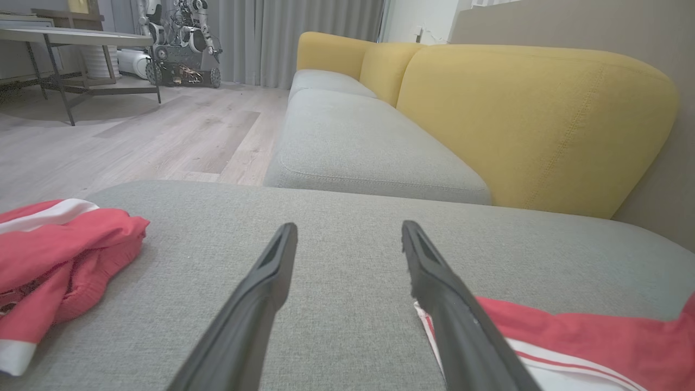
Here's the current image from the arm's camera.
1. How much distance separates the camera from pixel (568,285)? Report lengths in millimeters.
approximately 294 mm
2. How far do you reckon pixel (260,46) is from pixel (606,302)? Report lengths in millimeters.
approximately 3775 mm
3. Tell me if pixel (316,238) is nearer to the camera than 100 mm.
nope
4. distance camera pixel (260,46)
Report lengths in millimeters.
approximately 3156 mm
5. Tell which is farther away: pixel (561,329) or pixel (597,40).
pixel (597,40)
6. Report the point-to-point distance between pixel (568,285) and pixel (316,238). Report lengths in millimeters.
approximately 292 mm
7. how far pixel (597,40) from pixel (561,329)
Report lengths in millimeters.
approximately 1018 mm
